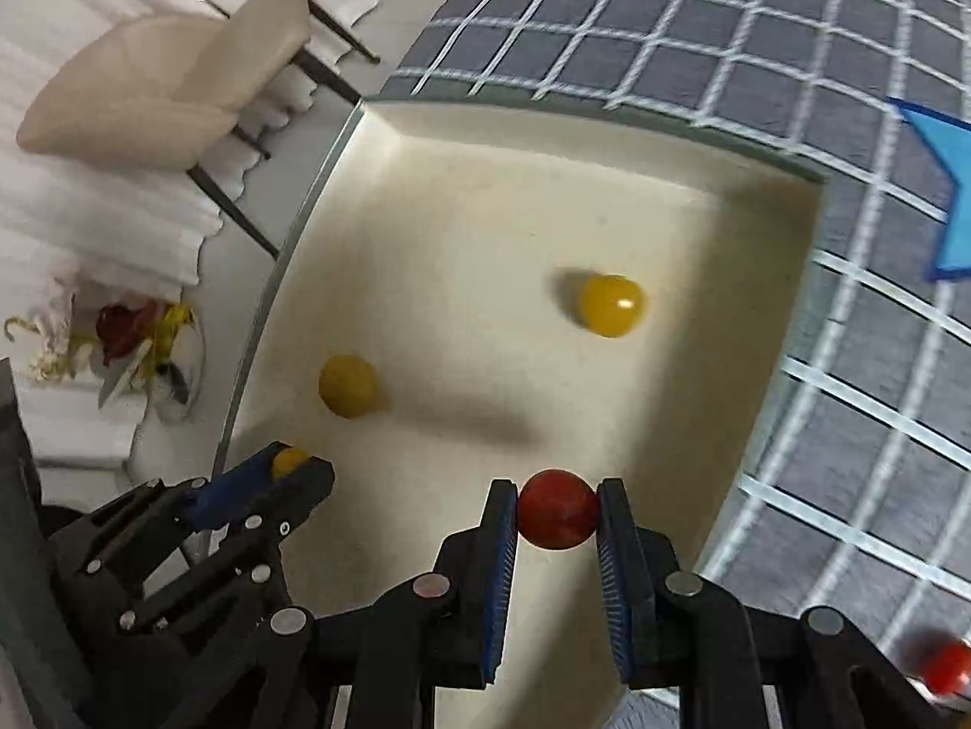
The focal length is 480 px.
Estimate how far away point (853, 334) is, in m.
0.142
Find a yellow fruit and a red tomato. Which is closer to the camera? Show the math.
Yellow fruit: at (349, 387), depth ≈ 18.0 cm
Red tomato: at (558, 508), depth ≈ 11.1 cm
Compare the depths: 11.1 < 18.0
Answer: red tomato
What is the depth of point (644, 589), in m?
0.074
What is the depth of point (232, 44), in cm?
62.9
